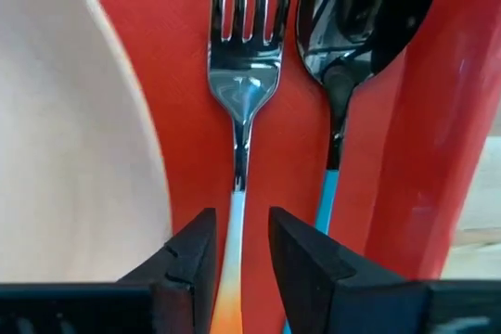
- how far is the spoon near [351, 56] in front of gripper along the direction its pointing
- About 1.9 cm
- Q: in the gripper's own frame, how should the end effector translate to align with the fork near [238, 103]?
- Left by 0.2 cm; up by 3.9 cm
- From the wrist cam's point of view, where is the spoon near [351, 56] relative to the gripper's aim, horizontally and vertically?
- Right by 3.7 cm; up by 5.6 cm
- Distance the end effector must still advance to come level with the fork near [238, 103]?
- About 1.6 cm
